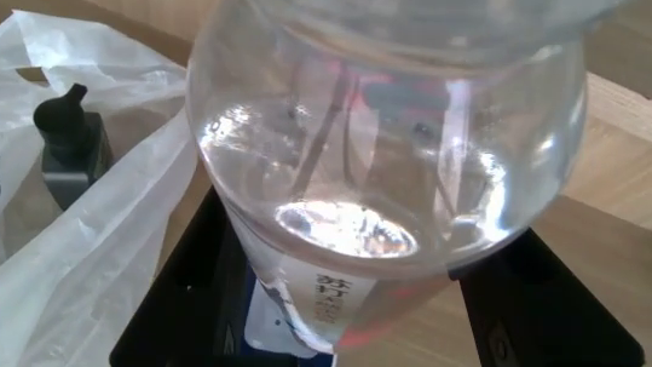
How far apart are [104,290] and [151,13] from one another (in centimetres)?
29.2

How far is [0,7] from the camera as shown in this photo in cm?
42.0

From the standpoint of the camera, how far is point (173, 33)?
0.436 meters

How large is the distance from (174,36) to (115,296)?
0.285 m

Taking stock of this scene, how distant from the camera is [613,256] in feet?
1.737

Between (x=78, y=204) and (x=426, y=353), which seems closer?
(x=78, y=204)

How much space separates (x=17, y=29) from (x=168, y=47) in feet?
0.624

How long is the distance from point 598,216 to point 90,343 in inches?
23.87

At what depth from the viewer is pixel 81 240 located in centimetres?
27.6

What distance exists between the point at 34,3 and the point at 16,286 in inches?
14.16

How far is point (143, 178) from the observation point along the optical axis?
31.9 cm

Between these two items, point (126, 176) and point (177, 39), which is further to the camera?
point (177, 39)

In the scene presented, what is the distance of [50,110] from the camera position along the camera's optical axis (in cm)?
27.3

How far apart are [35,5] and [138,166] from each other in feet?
0.929

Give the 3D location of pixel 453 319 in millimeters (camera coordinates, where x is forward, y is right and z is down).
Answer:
(436, 140, 149)

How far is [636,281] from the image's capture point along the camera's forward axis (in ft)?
1.693

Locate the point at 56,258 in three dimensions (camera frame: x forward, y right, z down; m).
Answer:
(0.264, -0.187, 0.052)

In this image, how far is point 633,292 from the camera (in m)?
0.510

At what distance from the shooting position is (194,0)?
39.6 cm

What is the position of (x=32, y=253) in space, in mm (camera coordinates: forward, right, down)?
(256, -198, 47)
